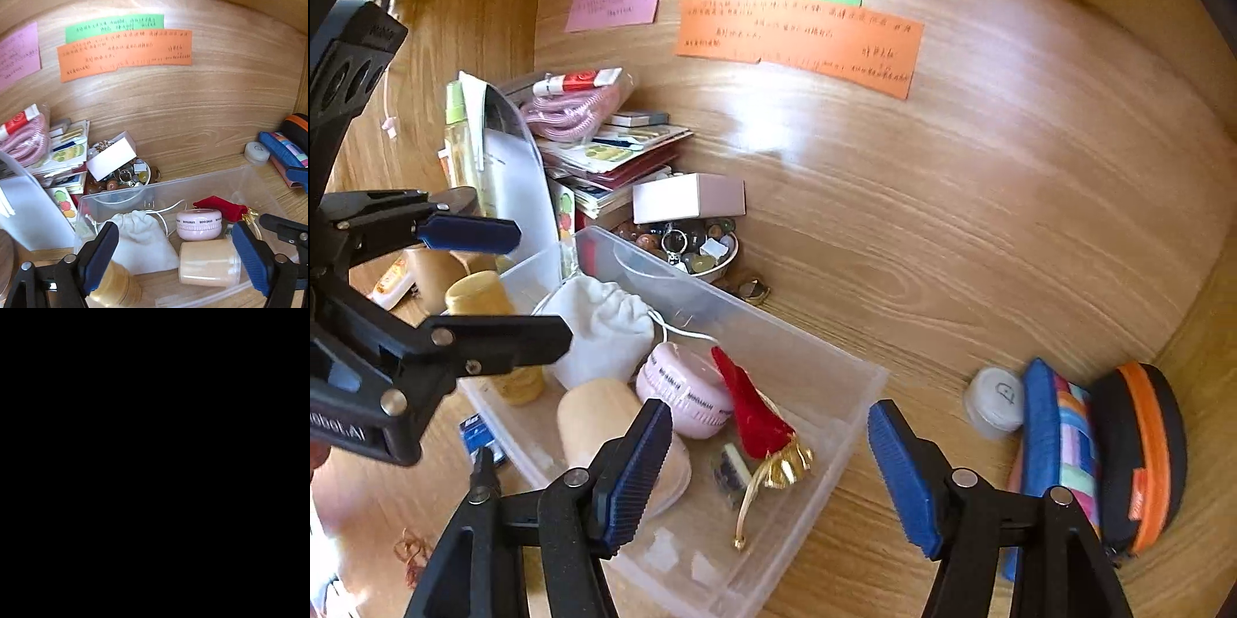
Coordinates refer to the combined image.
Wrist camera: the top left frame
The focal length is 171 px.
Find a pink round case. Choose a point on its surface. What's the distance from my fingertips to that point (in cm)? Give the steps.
Where the fingertips would meet: at (175, 223), depth ≈ 13.1 cm
Pink round case: at (199, 224), depth ≈ 19.8 cm
Ahead = object depth − fingertip depth = 19.8 − 13.1 = 6.7 cm
Right of the fingertips ≈ 2.9 cm
Down from the fingertips ≈ 2.0 cm
Total distance = √(ahead² + right² + down²) = √(6.7² + 2.9² + 2.0²) = 7.6 cm
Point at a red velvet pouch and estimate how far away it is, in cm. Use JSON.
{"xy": [217, 205], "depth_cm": 21.9}
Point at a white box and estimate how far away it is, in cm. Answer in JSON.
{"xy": [112, 157], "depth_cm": 22.7}
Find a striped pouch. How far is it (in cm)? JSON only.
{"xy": [290, 154], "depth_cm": 31.0}
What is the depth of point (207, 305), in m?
0.17
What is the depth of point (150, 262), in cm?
18.9
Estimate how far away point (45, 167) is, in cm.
16.0
